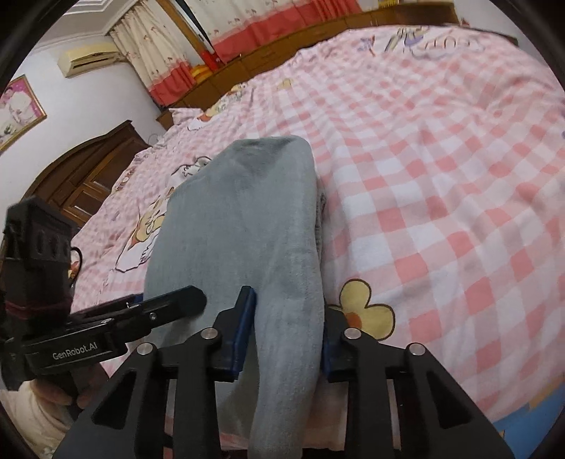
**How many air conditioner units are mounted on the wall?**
There is one air conditioner unit on the wall.

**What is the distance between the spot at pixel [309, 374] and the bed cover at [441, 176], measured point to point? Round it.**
16 centimetres

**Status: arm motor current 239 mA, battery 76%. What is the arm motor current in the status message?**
The arm motor current is 239 mA.

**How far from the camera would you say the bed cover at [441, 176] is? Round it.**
13 centimetres

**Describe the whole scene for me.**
A black gripper is at a bed with a pink and white checked cover that has cartoon flower designs on it, and a grey cloth is draped at the gripper's fingers. Another camera is visible at the left, with part of a hand below it. Behind the bed are a dark wooden headboard, a window with curtains and a white wall with an air conditioner.

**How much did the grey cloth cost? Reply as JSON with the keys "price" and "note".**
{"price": null, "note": "The photo can't show what the grey cloth cost."}

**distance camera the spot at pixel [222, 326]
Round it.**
9 centimetres

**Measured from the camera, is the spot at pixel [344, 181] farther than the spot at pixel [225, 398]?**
Yes

